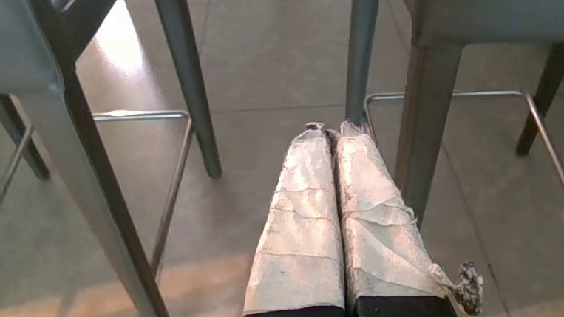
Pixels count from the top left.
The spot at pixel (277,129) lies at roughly 1.172m from the camera.
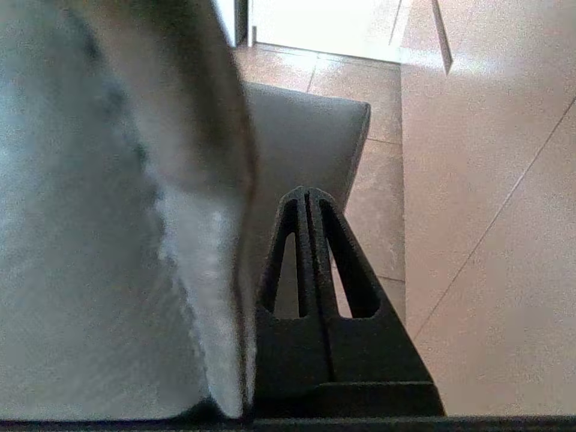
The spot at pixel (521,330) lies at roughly 0.373m from the camera.
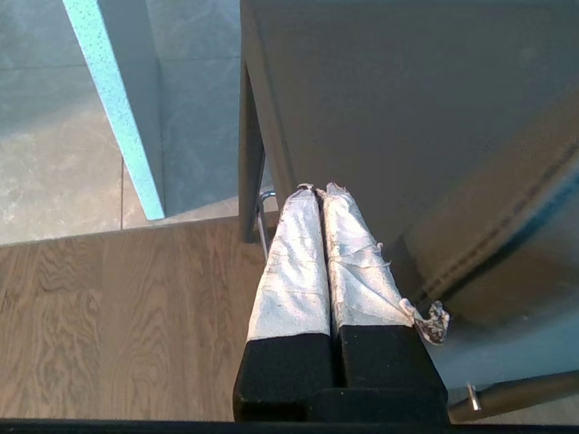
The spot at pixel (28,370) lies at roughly 0.720m from the camera.
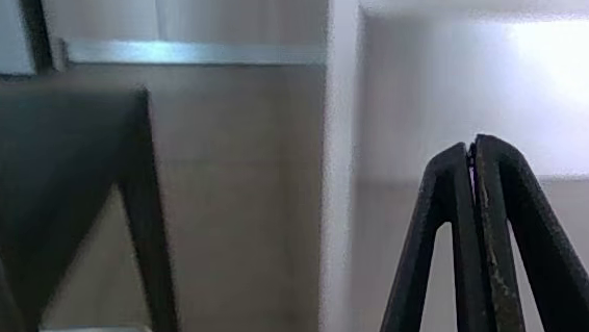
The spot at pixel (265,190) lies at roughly 1.638m from the camera.
